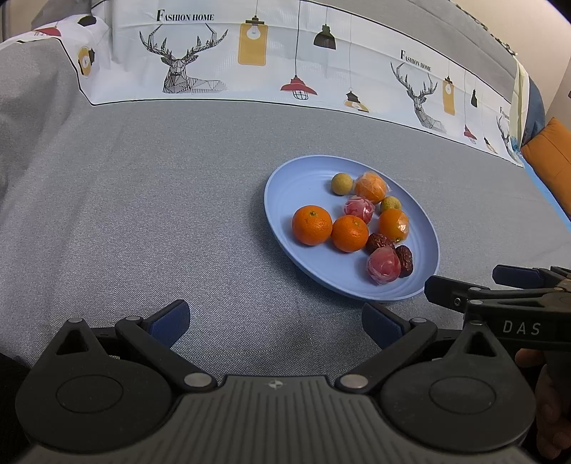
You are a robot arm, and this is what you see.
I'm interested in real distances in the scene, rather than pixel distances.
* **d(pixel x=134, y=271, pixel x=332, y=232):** 18.1cm
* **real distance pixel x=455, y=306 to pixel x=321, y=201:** 19.2cm
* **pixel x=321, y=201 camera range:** 29.8cm
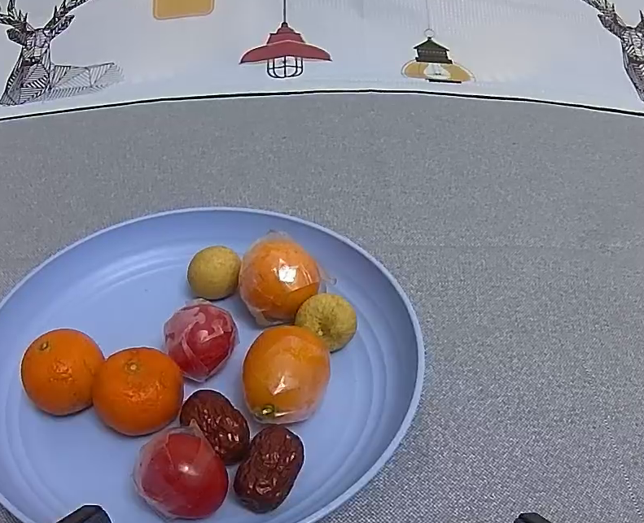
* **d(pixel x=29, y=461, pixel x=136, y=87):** 39.2cm
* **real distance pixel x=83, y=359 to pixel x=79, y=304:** 6.6cm
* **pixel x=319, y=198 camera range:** 38.4cm
